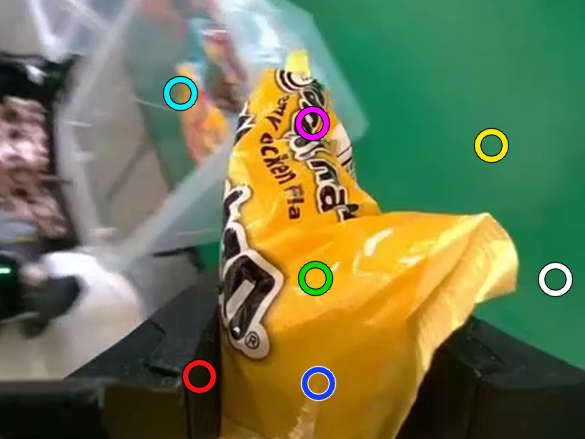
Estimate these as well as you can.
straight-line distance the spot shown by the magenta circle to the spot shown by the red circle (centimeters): 6.3
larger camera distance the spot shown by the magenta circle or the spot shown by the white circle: spot shown by the white circle
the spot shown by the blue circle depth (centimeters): 7.0
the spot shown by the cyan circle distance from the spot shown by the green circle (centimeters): 42.4
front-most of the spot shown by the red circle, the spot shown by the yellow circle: spot shown by the red circle
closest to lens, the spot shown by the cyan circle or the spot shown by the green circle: spot shown by the green circle
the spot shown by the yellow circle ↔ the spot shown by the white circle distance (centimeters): 9.8
